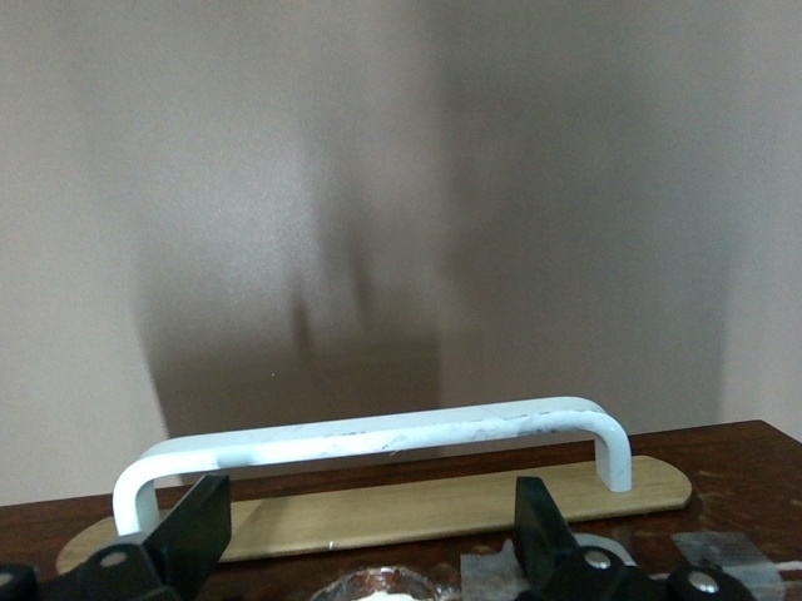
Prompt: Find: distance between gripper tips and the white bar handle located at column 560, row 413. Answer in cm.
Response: About 6.7 centimetres from the white bar handle located at column 560, row 413.

